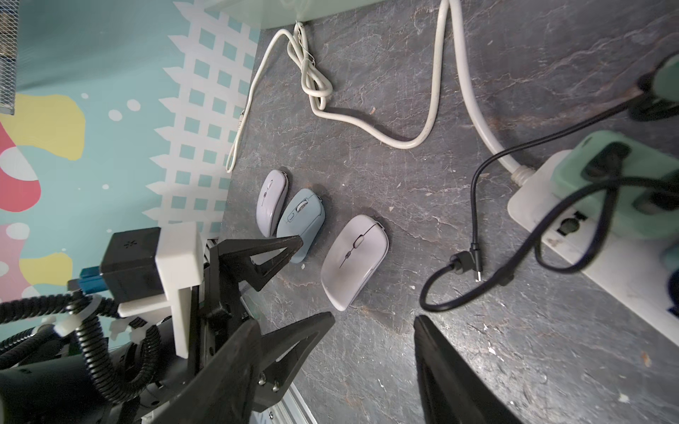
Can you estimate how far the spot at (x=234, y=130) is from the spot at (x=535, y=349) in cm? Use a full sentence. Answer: A straight line from the spot at (x=535, y=349) to the spot at (x=234, y=130) would be 67.7 centimeters long.
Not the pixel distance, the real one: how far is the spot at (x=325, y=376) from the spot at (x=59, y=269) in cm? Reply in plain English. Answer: Straight-line distance, the spot at (x=325, y=376) to the spot at (x=59, y=269): 59.4 centimeters.
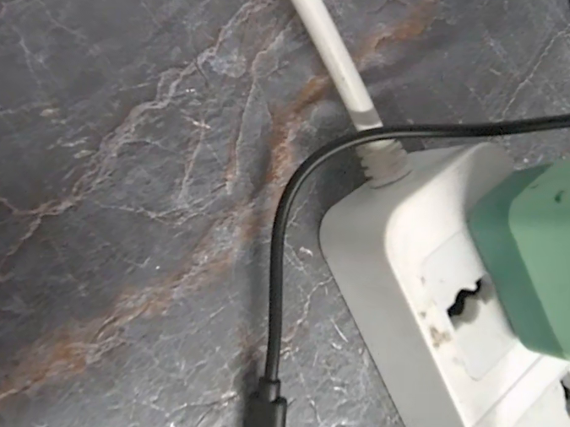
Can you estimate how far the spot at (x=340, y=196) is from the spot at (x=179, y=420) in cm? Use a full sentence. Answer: A straight line from the spot at (x=179, y=420) to the spot at (x=340, y=196) would be 7.2 centimeters long.
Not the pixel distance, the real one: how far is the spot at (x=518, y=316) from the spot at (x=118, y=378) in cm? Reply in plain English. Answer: Straight-line distance, the spot at (x=518, y=316) to the spot at (x=118, y=378): 9.9 centimeters.
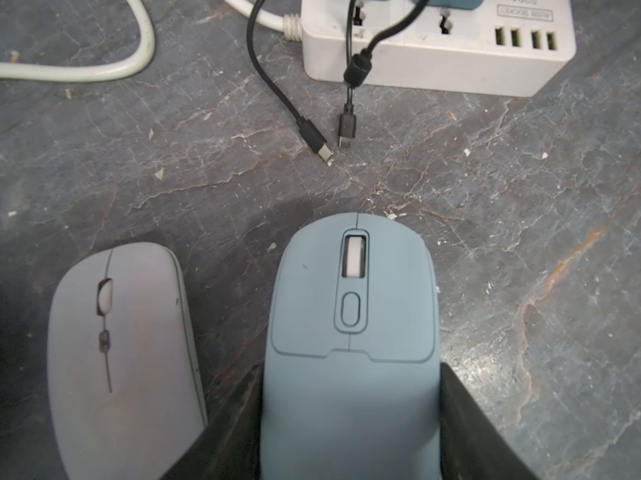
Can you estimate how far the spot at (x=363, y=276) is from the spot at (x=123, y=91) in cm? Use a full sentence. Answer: A straight line from the spot at (x=123, y=91) to the spot at (x=363, y=276) would be 17.8 centimeters long.
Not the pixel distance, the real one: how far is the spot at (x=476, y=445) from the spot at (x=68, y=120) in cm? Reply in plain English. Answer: Straight-line distance, the spot at (x=476, y=445) to the spot at (x=68, y=120): 23.6 centimeters.
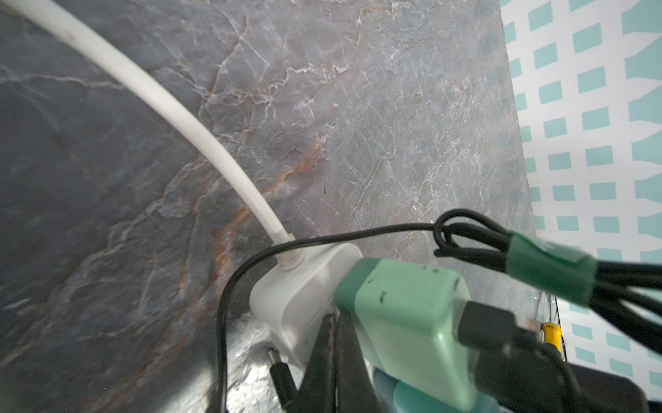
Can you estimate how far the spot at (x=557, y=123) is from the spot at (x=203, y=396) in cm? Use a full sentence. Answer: A straight line from the spot at (x=203, y=396) to the spot at (x=557, y=123) would be 58.6 centimeters long.
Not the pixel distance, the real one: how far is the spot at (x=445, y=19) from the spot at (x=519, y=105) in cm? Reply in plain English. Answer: Straight-line distance, the spot at (x=445, y=19) to the spot at (x=519, y=105): 29.8 centimeters.
